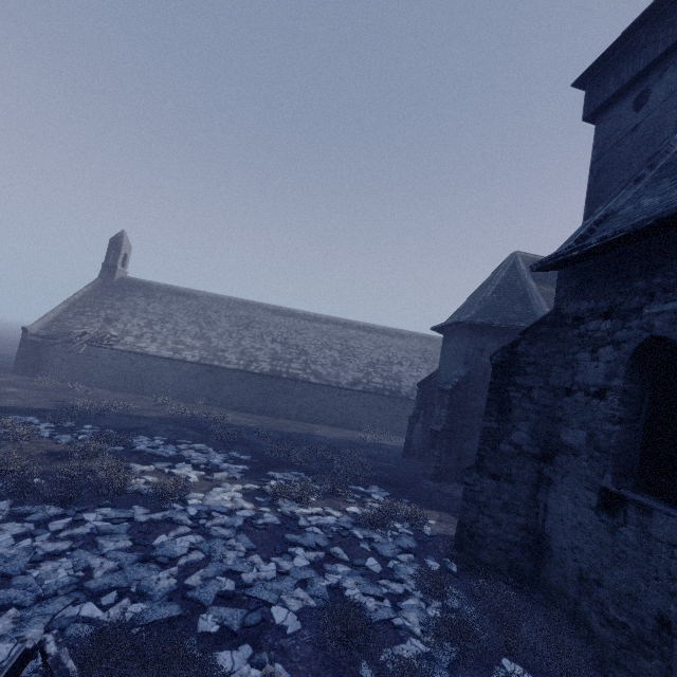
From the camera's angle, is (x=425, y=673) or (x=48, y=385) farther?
(x=48, y=385)

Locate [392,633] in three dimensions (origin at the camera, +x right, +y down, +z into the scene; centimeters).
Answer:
(88, 474, 544)

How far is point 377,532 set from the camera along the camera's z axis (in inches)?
335

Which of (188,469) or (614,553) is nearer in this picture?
(614,553)

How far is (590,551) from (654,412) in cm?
265

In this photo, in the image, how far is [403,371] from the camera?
2842cm

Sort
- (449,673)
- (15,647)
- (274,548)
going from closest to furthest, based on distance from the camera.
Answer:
(15,647) < (449,673) < (274,548)

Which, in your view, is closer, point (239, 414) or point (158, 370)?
point (239, 414)

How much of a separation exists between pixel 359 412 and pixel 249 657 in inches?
846

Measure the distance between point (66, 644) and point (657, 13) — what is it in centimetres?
1857

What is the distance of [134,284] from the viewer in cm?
3019

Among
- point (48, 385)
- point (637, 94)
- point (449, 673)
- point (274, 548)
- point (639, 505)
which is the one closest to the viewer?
point (449, 673)

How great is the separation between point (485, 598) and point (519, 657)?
929mm

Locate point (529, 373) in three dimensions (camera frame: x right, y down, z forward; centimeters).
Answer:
(433, 80, 767)

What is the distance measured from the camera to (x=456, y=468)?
15180 millimetres

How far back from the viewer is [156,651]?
4.12 metres

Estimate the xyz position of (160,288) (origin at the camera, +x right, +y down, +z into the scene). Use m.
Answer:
(-16.08, -4.53, 30.55)

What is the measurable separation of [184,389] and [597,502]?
2430 cm

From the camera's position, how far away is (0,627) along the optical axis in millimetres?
4250

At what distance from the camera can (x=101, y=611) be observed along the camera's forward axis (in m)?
4.79

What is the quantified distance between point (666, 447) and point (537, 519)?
116 inches

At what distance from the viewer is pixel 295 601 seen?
5.64 meters

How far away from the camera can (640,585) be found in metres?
5.04
